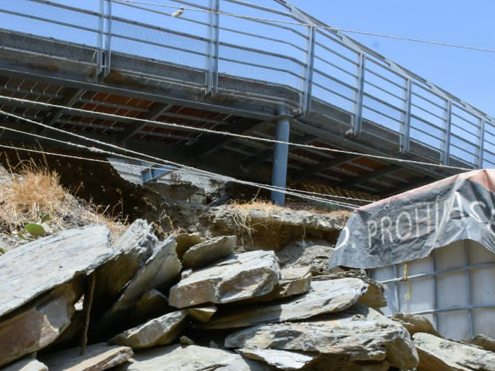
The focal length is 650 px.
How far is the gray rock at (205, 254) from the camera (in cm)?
429.7
